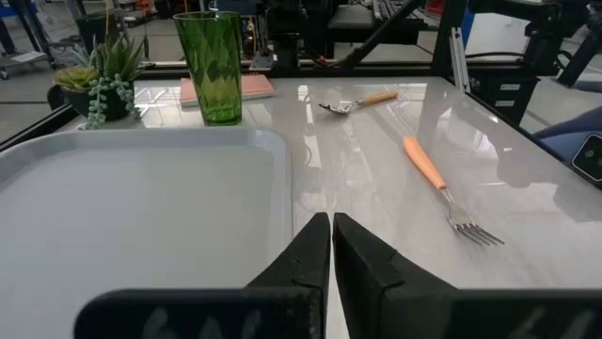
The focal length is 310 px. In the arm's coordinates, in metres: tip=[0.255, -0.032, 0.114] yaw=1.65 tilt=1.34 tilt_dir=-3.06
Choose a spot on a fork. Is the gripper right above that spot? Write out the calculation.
Fork: pixel (463, 224)
Going straight down, the gripper lands: below the image
Error right in the image ≈ 0.144 m
Error up in the image ≈ 0.137 m
Image right, in the arm's axes = (cos(yaw), sin(yaw)) = (cos(1.65), sin(1.65)) = (-0.079, 0.997)
Image up, in the arm's axes = (-sin(yaw), cos(yaw)) = (-0.997, -0.079)
Move = error right × image right + error up × image up = 0.144 × (-0.079, 0.997) + 0.137 × (-0.997, -0.079) = (-0.148, 0.133) m
New position = tip + move = (0.255, -0.032) + (-0.148, 0.133) = (0.107, 0.101) m
Distance to move = √((-0.148)² + 0.133²) = 0.199 m
Lined up (within 0.02 m)? 0.199 ≥ 0.02, so no
